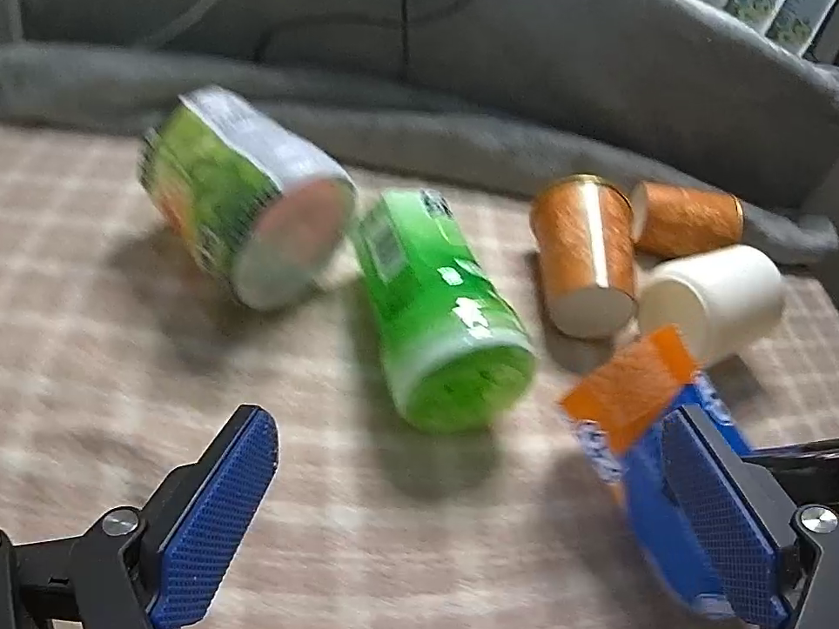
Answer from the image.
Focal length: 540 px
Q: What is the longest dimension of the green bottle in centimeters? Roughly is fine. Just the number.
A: 13
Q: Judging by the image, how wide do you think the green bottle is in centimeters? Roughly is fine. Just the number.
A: 5
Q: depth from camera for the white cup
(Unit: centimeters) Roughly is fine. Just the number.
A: 30
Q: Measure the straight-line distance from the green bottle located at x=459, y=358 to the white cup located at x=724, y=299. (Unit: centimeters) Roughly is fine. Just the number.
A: 18
